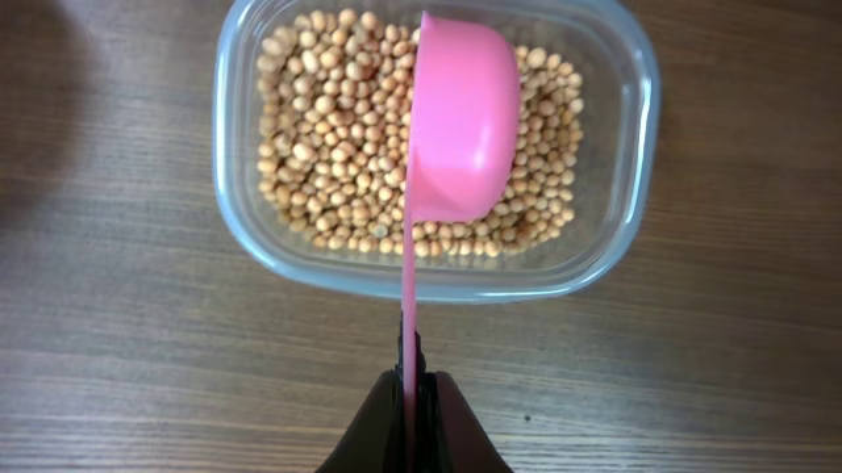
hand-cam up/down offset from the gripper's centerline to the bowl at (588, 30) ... Up: 7.5 cm
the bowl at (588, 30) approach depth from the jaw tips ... 10.6 cm
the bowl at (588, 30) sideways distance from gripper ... Right: 6.4 cm
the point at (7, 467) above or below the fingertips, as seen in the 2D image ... Below
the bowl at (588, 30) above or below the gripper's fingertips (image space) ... Above
